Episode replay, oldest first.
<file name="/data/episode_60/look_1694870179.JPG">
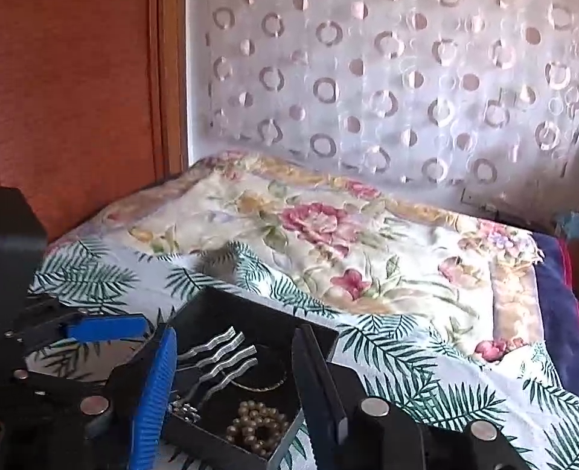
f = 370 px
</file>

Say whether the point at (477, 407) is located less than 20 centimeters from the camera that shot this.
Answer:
No
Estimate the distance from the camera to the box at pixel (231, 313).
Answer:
32.1 centimeters
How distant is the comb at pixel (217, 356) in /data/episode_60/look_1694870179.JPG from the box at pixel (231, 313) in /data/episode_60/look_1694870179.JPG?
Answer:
4.2 centimeters
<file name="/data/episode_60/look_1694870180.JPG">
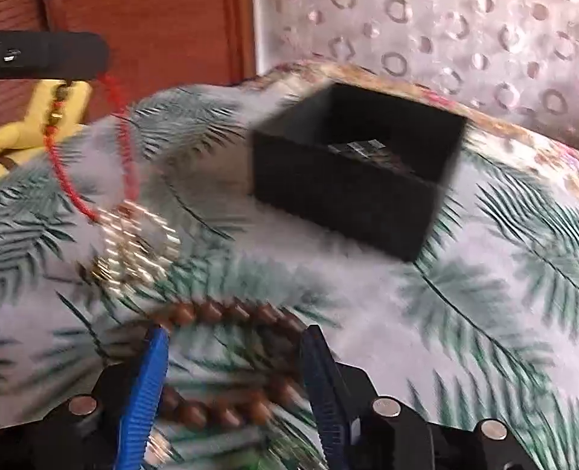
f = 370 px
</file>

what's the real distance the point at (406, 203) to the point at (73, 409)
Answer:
18.4 centimeters
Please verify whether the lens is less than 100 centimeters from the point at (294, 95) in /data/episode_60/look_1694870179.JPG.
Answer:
No
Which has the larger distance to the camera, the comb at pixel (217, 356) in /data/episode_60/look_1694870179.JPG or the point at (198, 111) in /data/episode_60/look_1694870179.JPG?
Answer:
The point at (198, 111) in /data/episode_60/look_1694870179.JPG
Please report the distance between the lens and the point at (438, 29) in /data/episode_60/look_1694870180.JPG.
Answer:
166.3 centimeters
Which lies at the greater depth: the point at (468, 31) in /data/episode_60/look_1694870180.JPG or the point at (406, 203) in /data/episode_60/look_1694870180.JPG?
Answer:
The point at (468, 31) in /data/episode_60/look_1694870180.JPG
